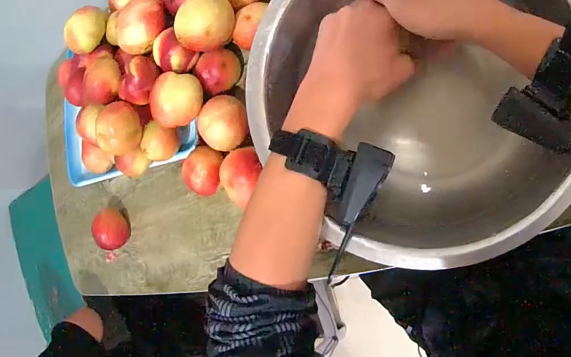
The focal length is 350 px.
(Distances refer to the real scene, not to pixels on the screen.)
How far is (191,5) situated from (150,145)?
0.641ft

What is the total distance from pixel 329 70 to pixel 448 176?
0.169 m

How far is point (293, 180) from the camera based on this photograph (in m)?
0.284

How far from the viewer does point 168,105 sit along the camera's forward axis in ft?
1.332

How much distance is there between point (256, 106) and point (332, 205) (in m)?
0.128

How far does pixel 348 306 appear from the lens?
4.242 ft

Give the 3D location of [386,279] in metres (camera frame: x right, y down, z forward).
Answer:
(0.151, 0.159, 0.516)

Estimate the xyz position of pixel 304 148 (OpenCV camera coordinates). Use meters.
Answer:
(0.015, -0.024, 0.284)

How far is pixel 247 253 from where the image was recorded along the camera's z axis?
11.15 inches

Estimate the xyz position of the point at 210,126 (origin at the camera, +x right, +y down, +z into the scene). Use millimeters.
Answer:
(-98, -63, 435)

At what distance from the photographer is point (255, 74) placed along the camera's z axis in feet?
1.138

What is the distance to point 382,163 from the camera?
0.289 meters

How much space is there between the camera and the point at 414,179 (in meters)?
0.356

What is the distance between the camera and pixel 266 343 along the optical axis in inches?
10.00

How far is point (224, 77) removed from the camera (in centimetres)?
44.5
